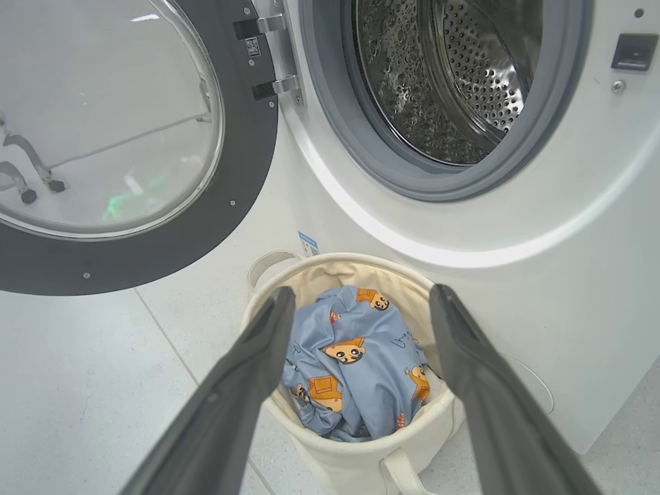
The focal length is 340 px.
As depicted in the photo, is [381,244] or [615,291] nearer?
[615,291]

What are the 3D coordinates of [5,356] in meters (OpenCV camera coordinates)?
(-0.765, 0.257, 0.833)

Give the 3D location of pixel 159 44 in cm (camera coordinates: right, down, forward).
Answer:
(-19.3, -23.0, 39.2)

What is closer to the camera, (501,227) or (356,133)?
(501,227)

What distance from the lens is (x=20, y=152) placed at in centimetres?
38.4

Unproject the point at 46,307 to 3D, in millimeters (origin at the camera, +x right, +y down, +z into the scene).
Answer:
(-765, 163, 962)

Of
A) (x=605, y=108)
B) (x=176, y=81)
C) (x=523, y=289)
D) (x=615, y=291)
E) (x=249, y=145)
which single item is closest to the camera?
(x=605, y=108)

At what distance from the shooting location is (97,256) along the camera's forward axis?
47.6 cm

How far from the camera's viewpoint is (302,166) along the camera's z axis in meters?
0.587

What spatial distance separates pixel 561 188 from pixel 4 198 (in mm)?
580

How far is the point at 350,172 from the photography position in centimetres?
52.6

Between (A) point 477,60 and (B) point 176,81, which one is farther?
(A) point 477,60

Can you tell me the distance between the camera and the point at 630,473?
396 mm

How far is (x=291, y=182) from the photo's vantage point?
65.2 cm

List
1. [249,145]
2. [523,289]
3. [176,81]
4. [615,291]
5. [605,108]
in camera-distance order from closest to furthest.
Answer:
[605,108]
[615,291]
[523,289]
[176,81]
[249,145]

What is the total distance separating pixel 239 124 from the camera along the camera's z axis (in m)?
0.481

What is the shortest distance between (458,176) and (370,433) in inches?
11.76

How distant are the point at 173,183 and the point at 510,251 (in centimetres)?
44.2

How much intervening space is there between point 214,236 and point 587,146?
49.1cm

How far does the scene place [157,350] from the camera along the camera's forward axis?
0.758 metres

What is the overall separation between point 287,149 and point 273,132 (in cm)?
8.4

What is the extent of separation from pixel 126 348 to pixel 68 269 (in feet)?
1.271

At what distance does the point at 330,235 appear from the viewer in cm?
64.0
